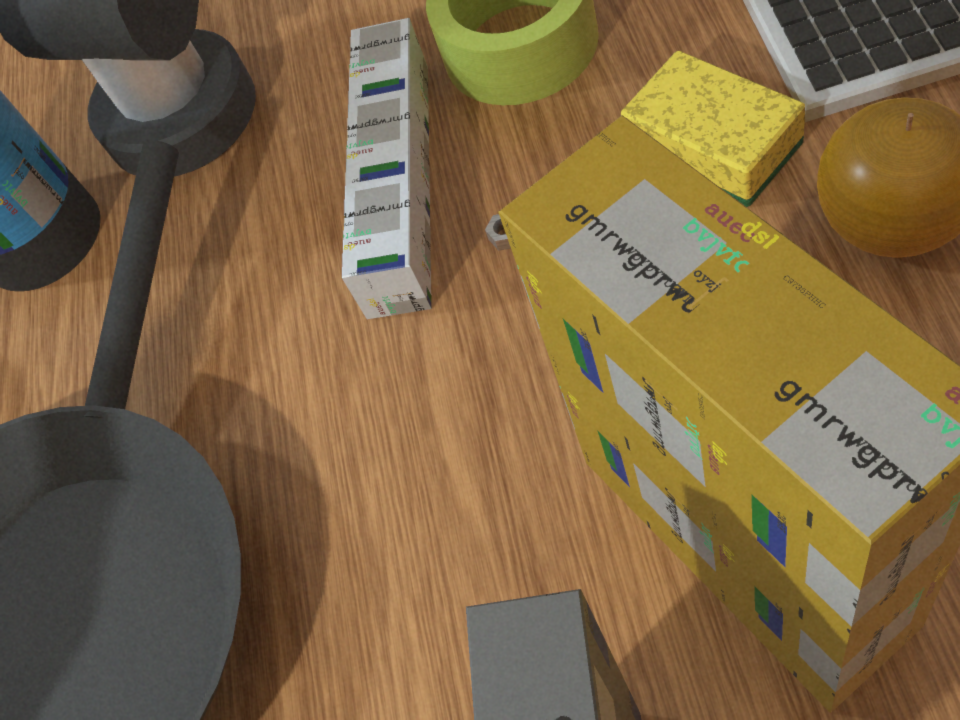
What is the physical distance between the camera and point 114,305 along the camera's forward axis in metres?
0.608

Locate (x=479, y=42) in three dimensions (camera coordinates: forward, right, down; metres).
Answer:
(0.656, 0.000, -0.196)

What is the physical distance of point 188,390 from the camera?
0.636 m

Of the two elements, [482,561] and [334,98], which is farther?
[334,98]

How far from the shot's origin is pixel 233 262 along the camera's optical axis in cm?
67.8

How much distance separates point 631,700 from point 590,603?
2.93 inches

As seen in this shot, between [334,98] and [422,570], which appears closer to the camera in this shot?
[422,570]

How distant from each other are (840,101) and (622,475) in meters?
0.277

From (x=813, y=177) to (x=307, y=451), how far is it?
327 mm

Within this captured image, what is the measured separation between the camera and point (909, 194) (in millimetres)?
514

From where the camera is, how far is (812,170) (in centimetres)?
61.1

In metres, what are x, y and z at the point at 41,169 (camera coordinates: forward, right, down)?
(0.663, -0.273, -0.119)

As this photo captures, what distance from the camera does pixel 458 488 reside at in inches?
22.17

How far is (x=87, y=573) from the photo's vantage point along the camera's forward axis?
1.919ft

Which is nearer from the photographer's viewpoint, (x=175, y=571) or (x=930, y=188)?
(x=930, y=188)

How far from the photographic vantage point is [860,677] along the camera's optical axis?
1.484 feet

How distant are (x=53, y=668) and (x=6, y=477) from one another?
116 millimetres
